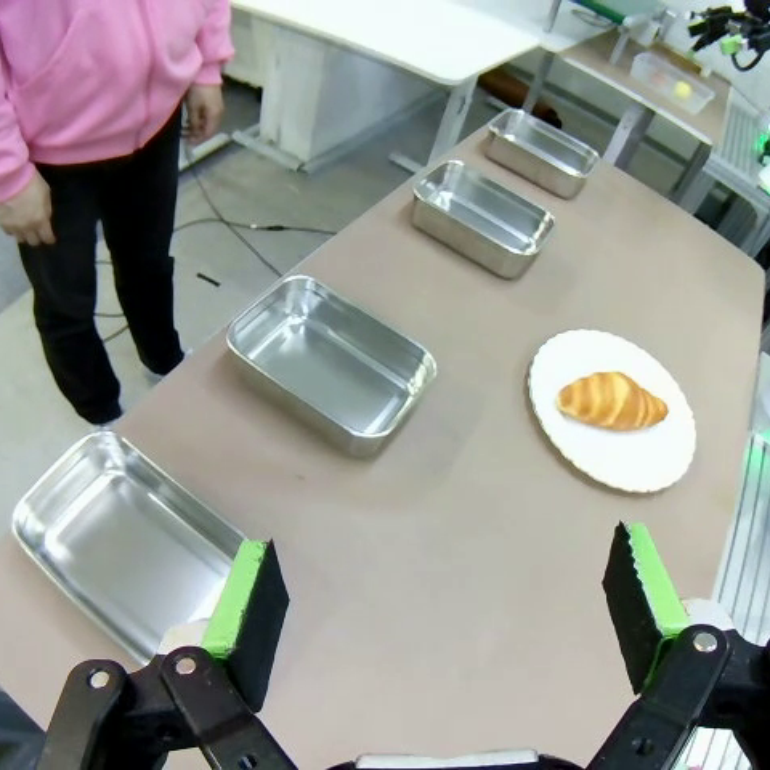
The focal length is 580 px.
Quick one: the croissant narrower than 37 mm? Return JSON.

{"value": false}

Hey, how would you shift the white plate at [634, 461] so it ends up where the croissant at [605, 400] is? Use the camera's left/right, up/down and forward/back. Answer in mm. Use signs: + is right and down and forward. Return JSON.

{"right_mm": -37, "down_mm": -68, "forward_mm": -2}

